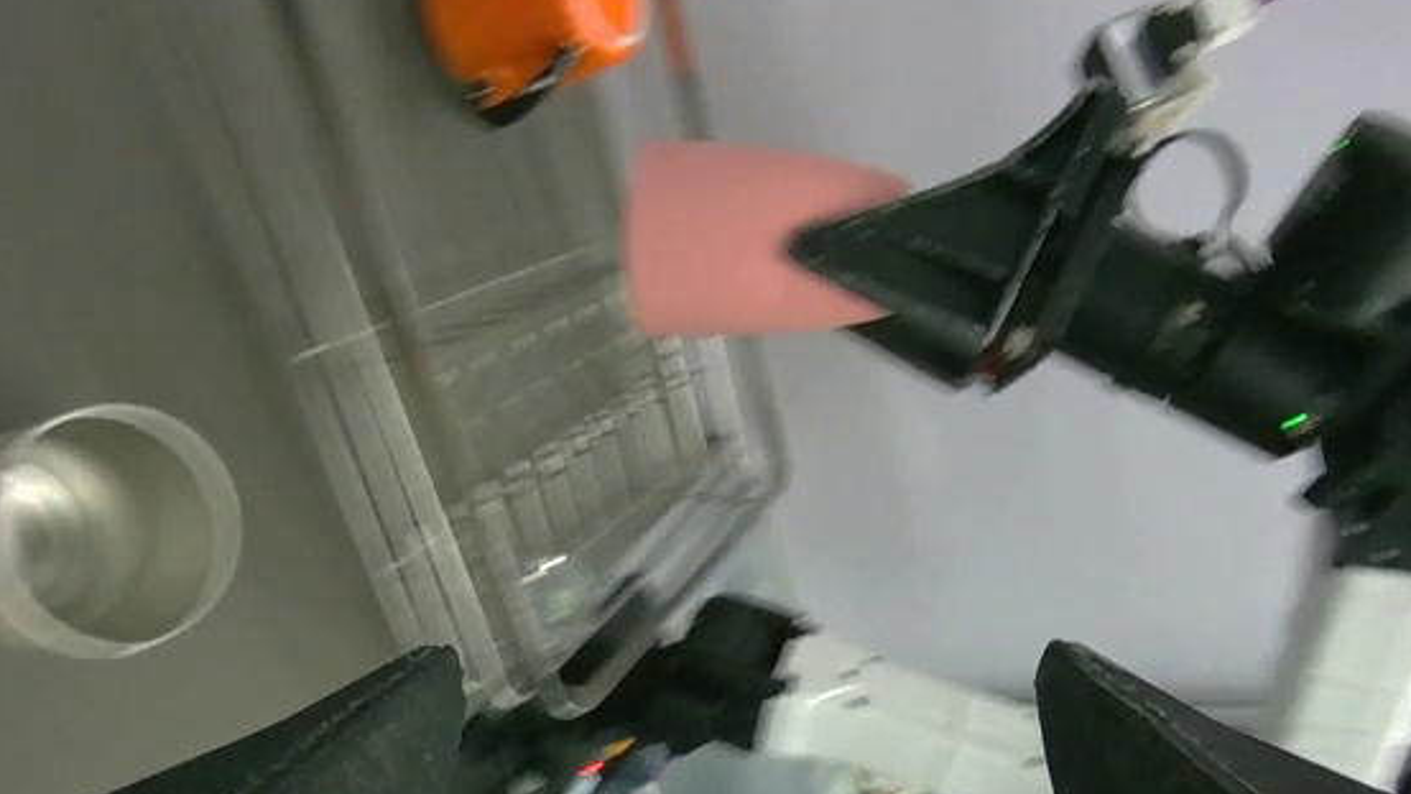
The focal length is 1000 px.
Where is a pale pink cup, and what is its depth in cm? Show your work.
Pixel: (713, 215)
Endpoints: (758, 332), (770, 149)
Apparent span = √((770 − 758)² + (332 − 149)²) = 183 px
Physical span ≈ 6.8 cm
Distance = focal length × physical span ÷ apparent span = 1000 × 6.8 ÷ 183 = 37.2 cm
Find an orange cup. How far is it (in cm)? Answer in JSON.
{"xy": [531, 6], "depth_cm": 50.8}
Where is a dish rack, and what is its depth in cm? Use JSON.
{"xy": [549, 473], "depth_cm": 63.9}
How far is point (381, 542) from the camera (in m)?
0.511
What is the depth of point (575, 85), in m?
0.688
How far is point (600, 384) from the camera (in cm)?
69.8
